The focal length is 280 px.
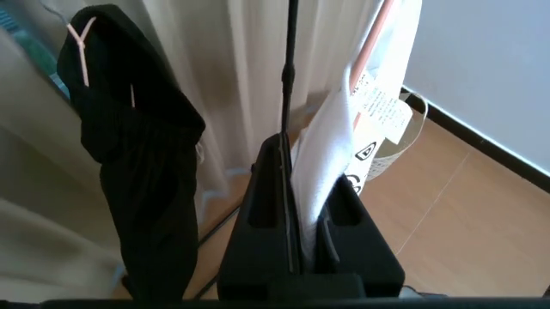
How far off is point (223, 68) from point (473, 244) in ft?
4.29

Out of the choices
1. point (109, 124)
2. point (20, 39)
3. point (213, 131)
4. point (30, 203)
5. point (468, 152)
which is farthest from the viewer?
point (468, 152)

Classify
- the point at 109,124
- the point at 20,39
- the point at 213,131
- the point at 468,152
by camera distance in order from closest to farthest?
the point at 109,124
the point at 20,39
the point at 213,131
the point at 468,152

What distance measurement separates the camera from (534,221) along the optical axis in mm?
1270

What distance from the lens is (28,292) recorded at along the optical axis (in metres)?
0.78

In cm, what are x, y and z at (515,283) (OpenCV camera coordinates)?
(101.5, 53.7, 115.5)

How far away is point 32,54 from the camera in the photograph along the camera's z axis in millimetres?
467

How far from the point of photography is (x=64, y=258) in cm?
81.8

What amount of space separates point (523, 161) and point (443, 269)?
65.0 centimetres

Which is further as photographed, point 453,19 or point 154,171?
point 453,19

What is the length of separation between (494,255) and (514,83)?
738 millimetres

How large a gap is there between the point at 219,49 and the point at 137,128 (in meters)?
0.55

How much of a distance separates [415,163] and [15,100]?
1.55 m

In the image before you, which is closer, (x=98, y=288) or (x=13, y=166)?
(x=13, y=166)

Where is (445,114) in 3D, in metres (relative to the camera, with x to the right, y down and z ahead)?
(0.914, -0.216, 1.460)

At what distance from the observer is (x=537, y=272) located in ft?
3.83

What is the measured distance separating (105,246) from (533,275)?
1673 millimetres

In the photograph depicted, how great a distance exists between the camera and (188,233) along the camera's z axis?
40.8 centimetres

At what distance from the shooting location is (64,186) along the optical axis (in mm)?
684

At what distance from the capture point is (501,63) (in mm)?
1109

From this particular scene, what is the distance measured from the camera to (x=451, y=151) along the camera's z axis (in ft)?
4.86

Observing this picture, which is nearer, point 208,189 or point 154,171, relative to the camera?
point 154,171

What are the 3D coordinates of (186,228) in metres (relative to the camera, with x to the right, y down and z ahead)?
(-0.123, 0.106, 0.403)
